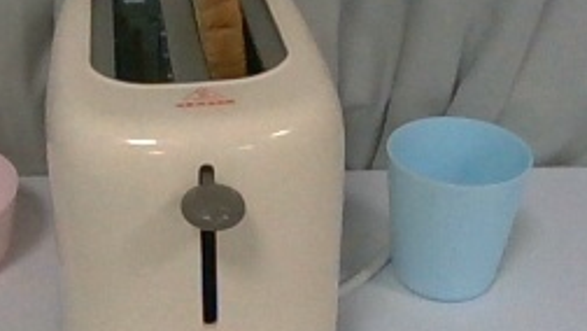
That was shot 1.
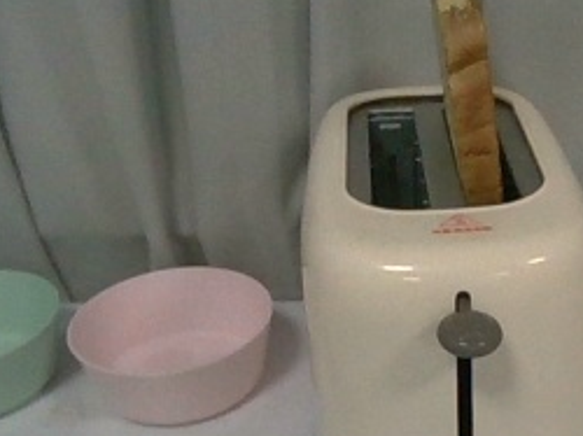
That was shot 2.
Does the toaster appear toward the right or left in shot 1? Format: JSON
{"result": "left"}

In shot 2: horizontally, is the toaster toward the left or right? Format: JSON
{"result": "right"}

